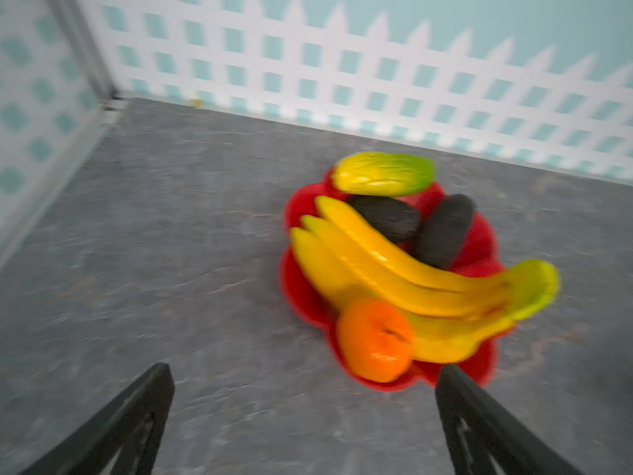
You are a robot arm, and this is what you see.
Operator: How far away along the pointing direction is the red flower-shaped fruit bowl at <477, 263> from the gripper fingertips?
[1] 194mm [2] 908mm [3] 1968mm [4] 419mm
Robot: 1
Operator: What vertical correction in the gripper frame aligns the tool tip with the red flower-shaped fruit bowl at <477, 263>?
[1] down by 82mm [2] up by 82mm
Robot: 1
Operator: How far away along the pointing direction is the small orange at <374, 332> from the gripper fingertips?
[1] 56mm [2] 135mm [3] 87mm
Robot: 3
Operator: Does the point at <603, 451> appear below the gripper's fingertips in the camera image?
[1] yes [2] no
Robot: 1
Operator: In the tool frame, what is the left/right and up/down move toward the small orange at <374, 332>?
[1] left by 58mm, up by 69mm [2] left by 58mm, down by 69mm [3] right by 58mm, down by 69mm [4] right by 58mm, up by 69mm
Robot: 3
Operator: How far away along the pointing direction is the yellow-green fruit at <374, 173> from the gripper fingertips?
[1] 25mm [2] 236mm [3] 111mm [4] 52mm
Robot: 2
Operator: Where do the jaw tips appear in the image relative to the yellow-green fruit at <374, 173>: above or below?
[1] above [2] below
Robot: 2
